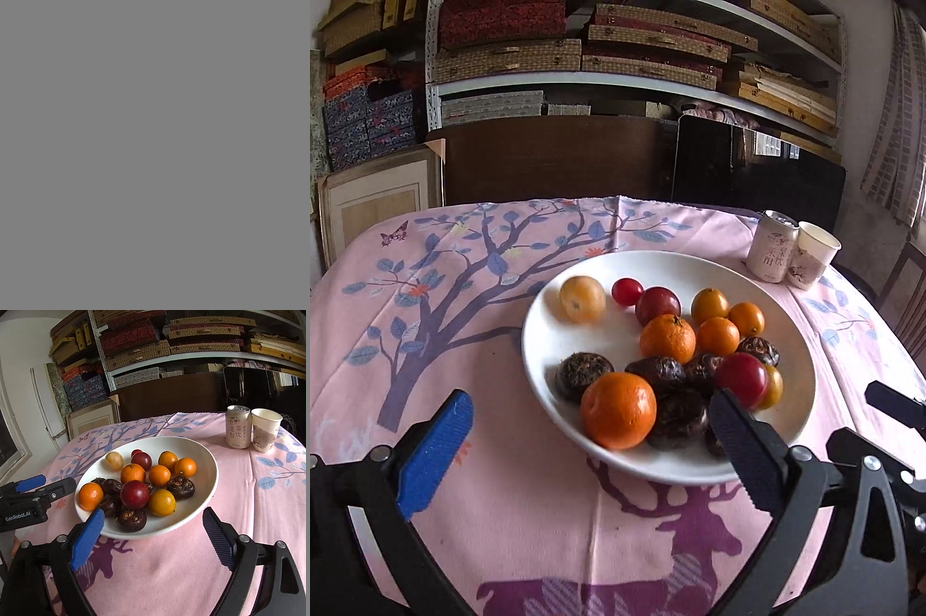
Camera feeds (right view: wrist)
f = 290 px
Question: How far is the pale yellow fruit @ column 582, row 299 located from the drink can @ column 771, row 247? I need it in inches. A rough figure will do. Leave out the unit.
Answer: 11

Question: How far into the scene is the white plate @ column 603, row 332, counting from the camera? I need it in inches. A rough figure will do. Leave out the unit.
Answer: 10

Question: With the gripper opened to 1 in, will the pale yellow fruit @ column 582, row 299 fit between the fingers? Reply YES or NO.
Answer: NO.

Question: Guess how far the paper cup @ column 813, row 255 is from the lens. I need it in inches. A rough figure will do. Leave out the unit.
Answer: 12

